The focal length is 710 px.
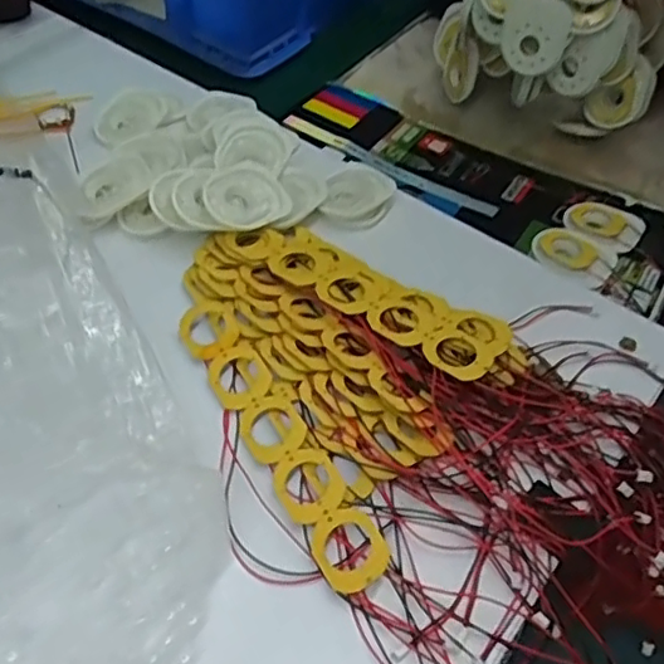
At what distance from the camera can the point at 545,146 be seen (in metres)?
0.615

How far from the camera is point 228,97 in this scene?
57.7 centimetres

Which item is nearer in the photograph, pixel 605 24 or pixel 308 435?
pixel 308 435

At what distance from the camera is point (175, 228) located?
464 millimetres

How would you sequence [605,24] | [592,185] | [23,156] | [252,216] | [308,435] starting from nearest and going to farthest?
[308,435]
[23,156]
[252,216]
[605,24]
[592,185]

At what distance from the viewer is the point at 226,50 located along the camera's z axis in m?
0.669

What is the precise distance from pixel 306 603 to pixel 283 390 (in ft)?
0.386

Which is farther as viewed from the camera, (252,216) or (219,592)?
(252,216)

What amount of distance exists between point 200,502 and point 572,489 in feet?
0.627

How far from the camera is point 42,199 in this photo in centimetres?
37.7

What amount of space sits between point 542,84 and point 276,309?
1.048ft

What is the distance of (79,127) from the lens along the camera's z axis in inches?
21.53

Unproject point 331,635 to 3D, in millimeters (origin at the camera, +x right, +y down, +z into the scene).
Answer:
(0, 134, 312)

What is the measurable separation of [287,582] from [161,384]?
122 millimetres

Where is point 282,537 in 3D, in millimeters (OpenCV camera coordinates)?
(-24, 98, 338)

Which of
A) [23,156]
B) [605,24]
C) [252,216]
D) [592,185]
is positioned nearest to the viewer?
[23,156]

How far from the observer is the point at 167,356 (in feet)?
1.345

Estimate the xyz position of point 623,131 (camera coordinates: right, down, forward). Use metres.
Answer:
(0.257, -0.177, 0.624)

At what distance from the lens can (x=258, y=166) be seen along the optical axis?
0.480 m

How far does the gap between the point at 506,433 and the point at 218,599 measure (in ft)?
0.557

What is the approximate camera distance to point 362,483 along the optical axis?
36.2cm

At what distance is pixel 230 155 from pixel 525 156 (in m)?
0.263

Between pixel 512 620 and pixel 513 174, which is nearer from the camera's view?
pixel 512 620
